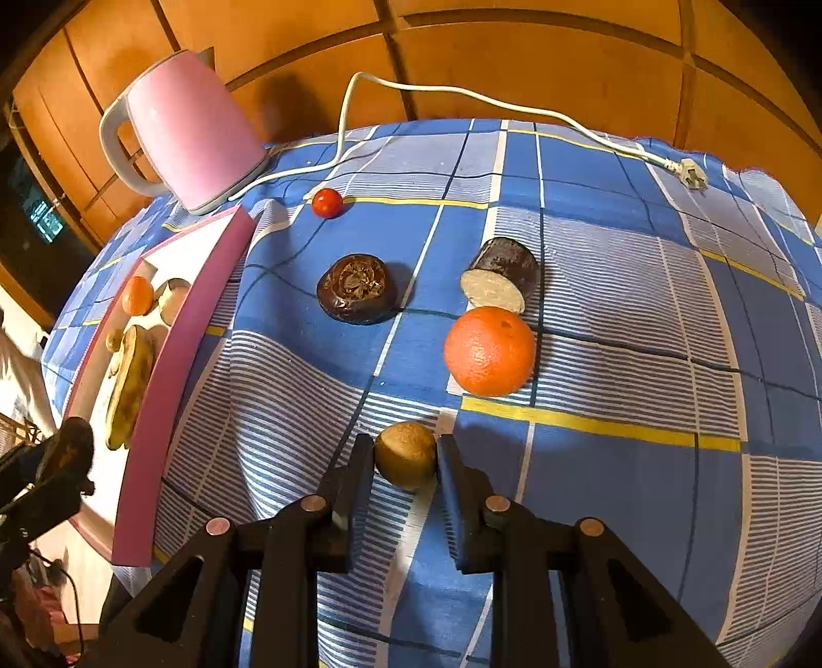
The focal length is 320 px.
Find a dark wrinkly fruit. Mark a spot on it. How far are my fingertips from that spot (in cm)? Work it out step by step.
Where the fingertips would meet: pixel (407, 446), depth ≈ 12.9 cm
Dark wrinkly fruit: pixel (357, 289), depth ≈ 16.3 cm
Ahead = object depth − fingertip depth = 16.3 − 12.9 = 3.4 cm
Right of the fingertips ≈ -2.6 cm
Down from the fingertips ≈ -7.4 cm
Straight-line distance = √(ahead² + right² + down²) = √(3.4² + (-2.6)² + (-7.4)²) = 8.5 cm
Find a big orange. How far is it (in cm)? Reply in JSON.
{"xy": [489, 350], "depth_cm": 11.7}
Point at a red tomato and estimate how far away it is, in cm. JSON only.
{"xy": [327, 202], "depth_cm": 22.6}
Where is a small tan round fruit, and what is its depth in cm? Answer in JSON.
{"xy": [406, 455], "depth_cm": 11.2}
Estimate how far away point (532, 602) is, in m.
0.045
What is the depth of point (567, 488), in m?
0.110
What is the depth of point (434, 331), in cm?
16.4
